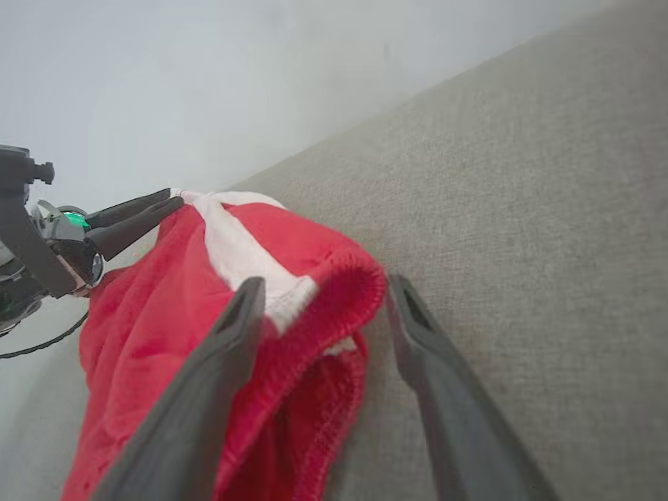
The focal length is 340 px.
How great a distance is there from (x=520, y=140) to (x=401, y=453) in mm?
152

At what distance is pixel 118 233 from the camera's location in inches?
11.21

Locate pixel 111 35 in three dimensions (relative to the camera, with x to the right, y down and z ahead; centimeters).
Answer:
(-29.4, -28.4, 46.1)

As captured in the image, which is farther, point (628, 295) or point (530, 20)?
point (530, 20)

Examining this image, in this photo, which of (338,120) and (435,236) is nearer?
(435,236)

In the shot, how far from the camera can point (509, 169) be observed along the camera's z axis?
15.7 cm

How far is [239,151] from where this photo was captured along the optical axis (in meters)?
0.543

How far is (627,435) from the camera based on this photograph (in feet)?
0.247

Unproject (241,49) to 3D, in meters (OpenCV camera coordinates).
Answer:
(-0.113, -0.245, 0.429)

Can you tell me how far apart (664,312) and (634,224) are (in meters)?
0.032

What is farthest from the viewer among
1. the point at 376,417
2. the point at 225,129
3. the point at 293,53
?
the point at 225,129

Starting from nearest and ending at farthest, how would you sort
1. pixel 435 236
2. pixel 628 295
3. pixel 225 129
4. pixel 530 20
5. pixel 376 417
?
pixel 628 295 < pixel 376 417 < pixel 435 236 < pixel 530 20 < pixel 225 129

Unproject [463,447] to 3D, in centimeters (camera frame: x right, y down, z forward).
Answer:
(2.3, 3.5, 5.8)

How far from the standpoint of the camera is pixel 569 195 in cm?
12.8

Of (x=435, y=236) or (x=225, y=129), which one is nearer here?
(x=435, y=236)

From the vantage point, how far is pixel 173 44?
0.448 meters

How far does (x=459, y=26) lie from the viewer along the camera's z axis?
351mm

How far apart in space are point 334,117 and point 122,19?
0.294 m

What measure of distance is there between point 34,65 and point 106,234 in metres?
0.465

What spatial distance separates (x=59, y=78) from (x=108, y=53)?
128 mm

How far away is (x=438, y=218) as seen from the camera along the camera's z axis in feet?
0.539

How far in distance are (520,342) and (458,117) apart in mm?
162

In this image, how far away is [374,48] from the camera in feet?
1.272
